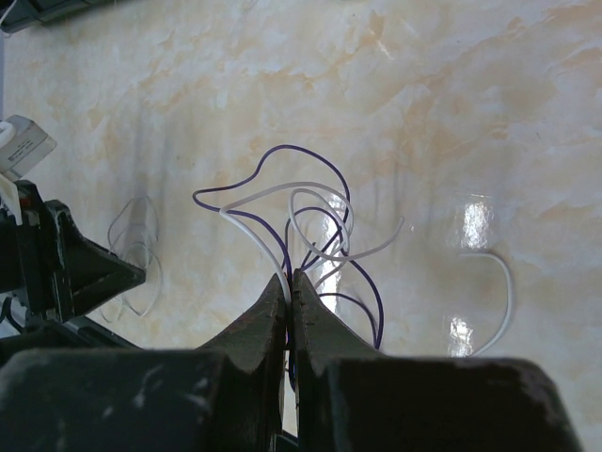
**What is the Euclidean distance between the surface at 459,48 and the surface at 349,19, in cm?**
7.5 centimeters

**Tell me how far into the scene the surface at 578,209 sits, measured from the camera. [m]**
0.165 meters

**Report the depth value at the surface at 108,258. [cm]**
32.8 centimeters

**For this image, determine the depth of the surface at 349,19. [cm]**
23.1 centimeters

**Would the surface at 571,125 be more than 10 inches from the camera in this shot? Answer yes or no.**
no

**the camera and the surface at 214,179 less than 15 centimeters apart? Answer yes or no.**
no

